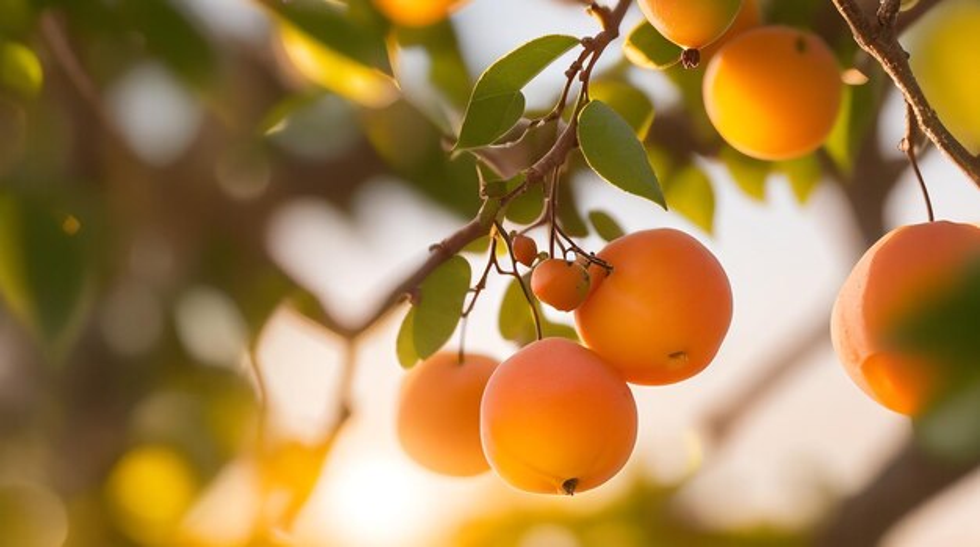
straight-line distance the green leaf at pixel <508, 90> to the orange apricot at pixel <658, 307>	3.0 in
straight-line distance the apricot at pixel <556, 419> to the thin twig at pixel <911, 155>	5.6 in
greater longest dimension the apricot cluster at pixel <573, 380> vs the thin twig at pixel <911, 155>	the apricot cluster
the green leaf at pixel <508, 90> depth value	21.5 in
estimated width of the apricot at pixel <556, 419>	1.8 in
